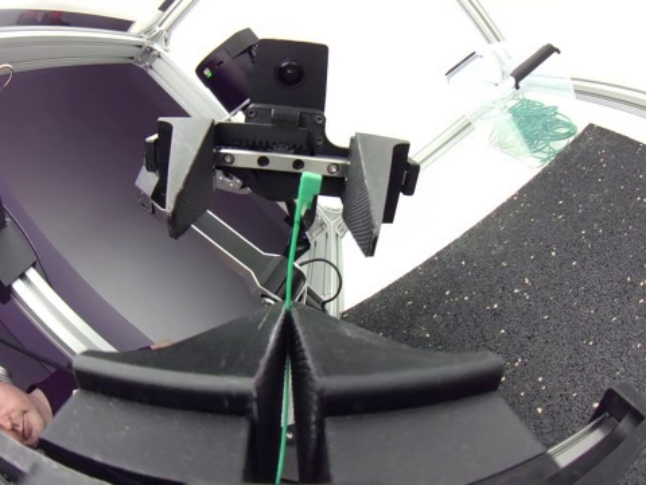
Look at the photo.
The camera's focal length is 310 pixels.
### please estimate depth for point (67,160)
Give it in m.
The camera is 1.297 m from point (67,160).

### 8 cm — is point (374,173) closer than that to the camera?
No.

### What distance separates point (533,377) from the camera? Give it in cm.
The camera is 22.6 cm from point (533,377).

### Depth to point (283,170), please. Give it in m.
Estimated at 0.170 m.

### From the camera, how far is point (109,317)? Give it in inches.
Approximately 47.3 in.

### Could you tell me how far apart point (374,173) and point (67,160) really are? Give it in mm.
That's roughly 1960 mm.

